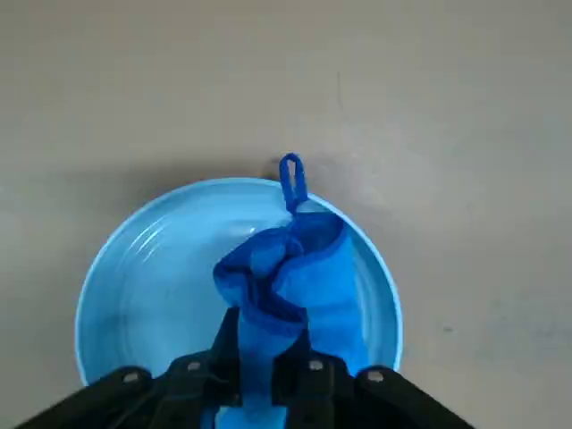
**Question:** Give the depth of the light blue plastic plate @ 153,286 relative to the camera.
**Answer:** 22.0 cm

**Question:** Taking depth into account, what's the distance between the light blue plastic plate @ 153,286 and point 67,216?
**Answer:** 7.1 cm

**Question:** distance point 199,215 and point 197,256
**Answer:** 2.7 cm

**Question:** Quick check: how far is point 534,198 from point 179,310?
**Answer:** 24.7 cm

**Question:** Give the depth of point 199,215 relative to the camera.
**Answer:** 21.2 cm

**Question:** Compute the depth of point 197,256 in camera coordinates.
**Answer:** 22.0 cm

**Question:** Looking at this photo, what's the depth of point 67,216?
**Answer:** 22.0 cm

